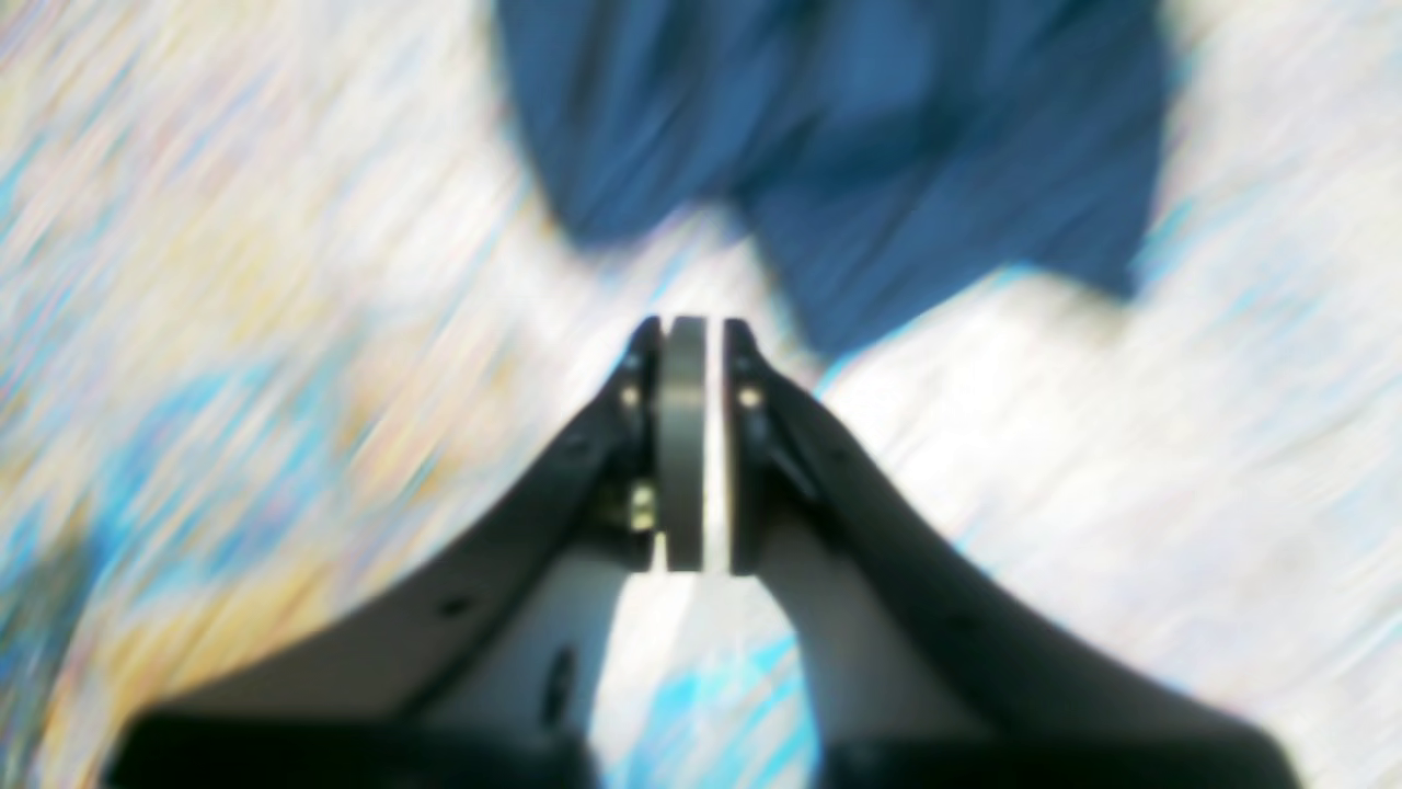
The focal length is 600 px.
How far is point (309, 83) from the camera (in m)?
0.294
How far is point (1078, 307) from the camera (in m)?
0.265
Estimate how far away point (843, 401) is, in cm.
25.0
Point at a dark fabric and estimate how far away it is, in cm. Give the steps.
Position in the image: (922, 135)
Opposite edges: (539, 176), (1156, 176)
Span in the image = 1156 - 539 = 617 px
True span ~ 29.2 cm
Depth = focal length * true span / span in the image = 600 * 29.2 / 617 = 28.4 cm
